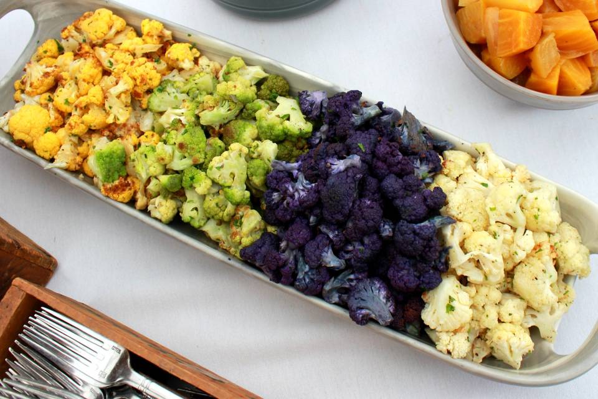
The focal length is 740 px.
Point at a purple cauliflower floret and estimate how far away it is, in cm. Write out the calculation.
Location: (420, 237)
Opposite edges: (395, 246), (454, 222)
Size in pixels = sqrt((454 - 395)**2 + (246 - 222)**2) = 64 px
Actual size ~ 4.1 cm
Depth = focal length * actual size / size in pixels = 740 * 4.1 / 64 = 47.4 cm
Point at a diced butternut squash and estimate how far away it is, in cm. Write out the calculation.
Location: (517, 32)
Opposite edges: (496, 55), (534, 14)
Size in pixels = sqrt((534 - 496)**2 + (55 - 14)**2) = 56 px
Actual size ~ 3.9 cm
Depth = focal length * actual size / size in pixels = 740 * 3.9 / 56 = 51.5 cm
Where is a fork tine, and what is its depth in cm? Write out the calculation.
Location: (52, 353)
Opposite edges: (21, 333), (85, 368)
Size in pixels = sqrt((85 - 21)**2 + (368 - 333)**2) = 73 px
Actual size ~ 4.8 cm
Depth = focal length * actual size / size in pixels = 740 * 4.8 / 73 = 48.7 cm
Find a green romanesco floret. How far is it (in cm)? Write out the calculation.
Location: (283, 121)
Opposite edges: (256, 123), (310, 123)
Size in pixels = 310 - 256 = 54 px
Actual size ~ 3.8 cm
Depth = focal length * actual size / size in pixels = 740 * 3.8 / 54 = 52.1 cm
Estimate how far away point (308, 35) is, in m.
0.628
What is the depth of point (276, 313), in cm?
56.7
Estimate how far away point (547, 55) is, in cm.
51.4
